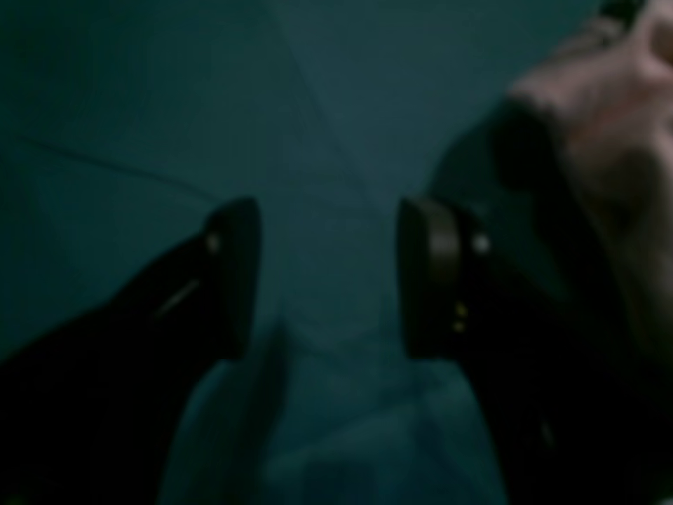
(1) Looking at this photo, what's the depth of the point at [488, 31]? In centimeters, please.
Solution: around 14.9 cm
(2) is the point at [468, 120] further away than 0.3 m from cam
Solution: no
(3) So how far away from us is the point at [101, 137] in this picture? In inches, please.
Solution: around 6.7 in
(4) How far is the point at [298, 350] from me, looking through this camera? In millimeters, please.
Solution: around 178 mm
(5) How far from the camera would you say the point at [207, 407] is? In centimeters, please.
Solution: around 18.7 cm
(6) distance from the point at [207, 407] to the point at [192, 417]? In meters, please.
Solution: around 0.010 m
